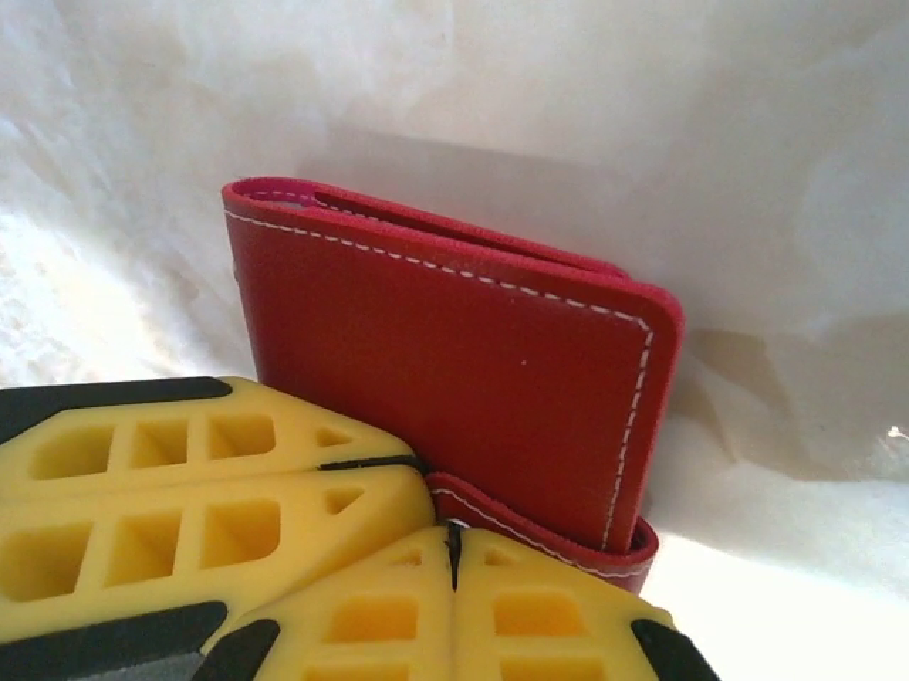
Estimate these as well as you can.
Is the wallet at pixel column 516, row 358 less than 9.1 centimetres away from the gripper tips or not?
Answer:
yes
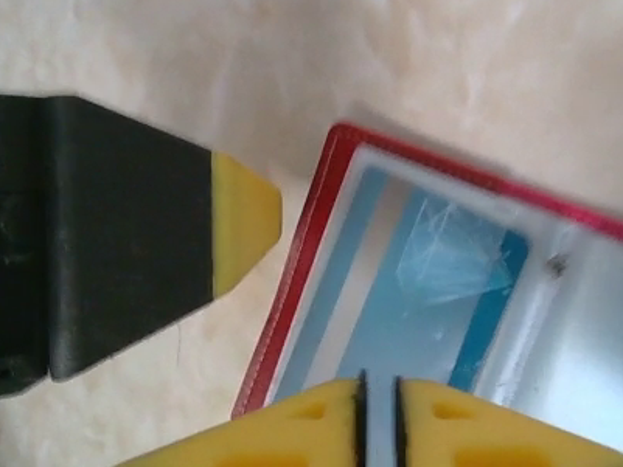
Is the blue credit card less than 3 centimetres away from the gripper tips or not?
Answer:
no
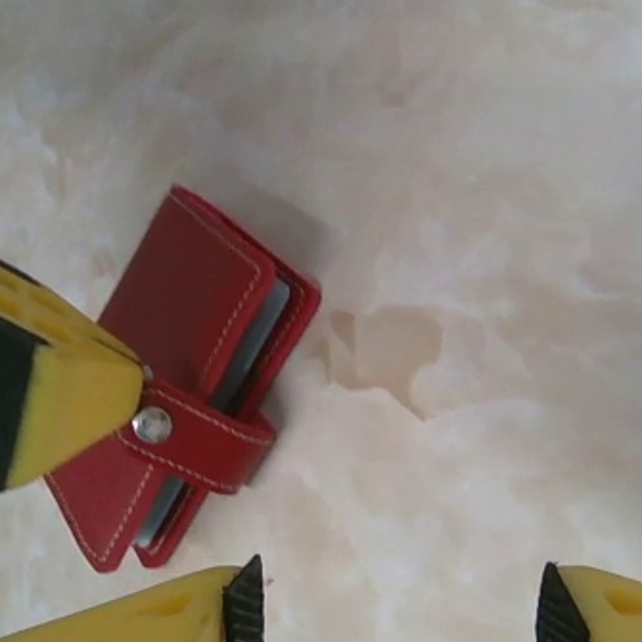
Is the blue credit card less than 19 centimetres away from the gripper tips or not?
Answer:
yes
